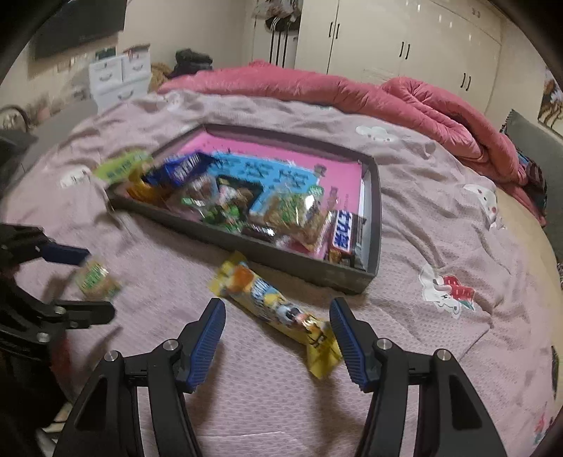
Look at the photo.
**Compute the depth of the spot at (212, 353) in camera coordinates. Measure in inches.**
3.5 in

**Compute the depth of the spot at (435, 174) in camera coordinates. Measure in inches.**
12.3 in

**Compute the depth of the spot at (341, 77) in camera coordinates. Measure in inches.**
22.3 in

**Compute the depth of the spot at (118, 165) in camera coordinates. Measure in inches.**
7.1 in

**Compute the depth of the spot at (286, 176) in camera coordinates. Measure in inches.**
10.7 in

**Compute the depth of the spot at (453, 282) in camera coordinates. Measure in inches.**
7.6 in

